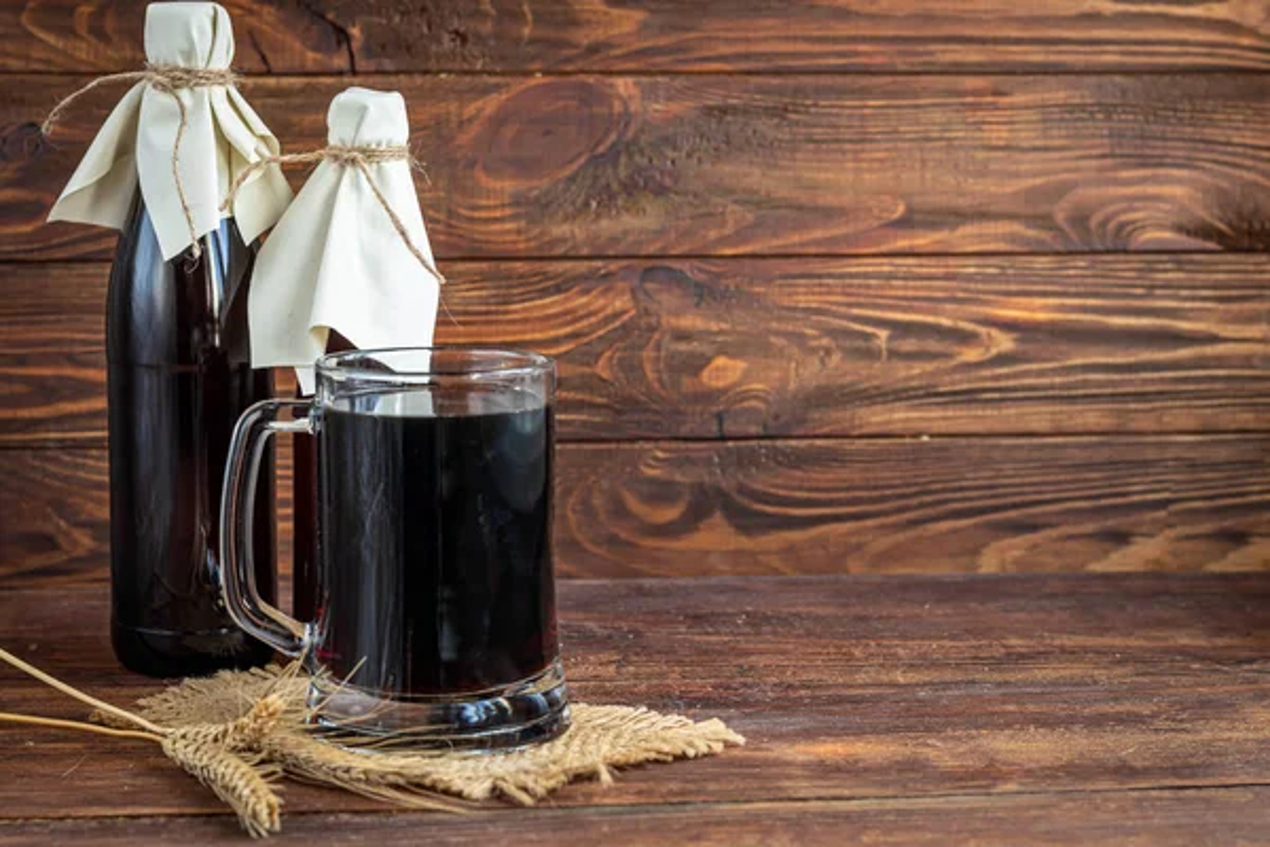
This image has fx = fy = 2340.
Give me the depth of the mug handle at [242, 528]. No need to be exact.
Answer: 93 centimeters
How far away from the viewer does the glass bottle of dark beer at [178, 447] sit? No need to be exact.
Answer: 97 centimeters
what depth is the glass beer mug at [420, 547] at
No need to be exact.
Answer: 87 centimeters
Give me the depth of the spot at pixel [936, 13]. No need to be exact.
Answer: 121 centimeters
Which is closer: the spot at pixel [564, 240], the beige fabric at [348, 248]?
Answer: the beige fabric at [348, 248]
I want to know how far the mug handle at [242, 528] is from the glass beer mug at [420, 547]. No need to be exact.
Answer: 10 centimeters
